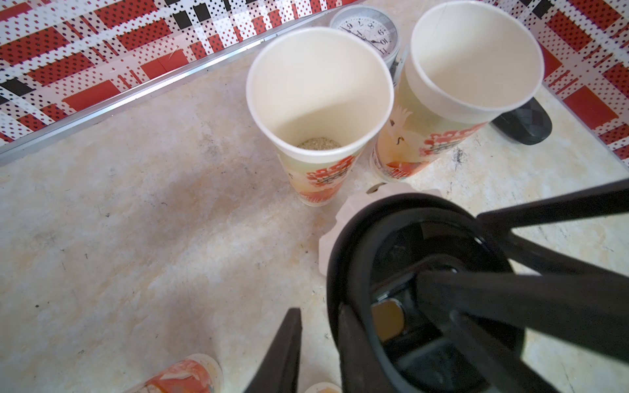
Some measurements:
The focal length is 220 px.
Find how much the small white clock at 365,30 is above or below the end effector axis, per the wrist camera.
14.1 centimeters up.
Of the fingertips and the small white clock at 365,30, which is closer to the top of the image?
The small white clock at 365,30.
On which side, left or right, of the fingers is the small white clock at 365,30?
Right.
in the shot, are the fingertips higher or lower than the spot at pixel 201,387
Higher.
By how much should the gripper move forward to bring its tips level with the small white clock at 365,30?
32.2 centimeters.
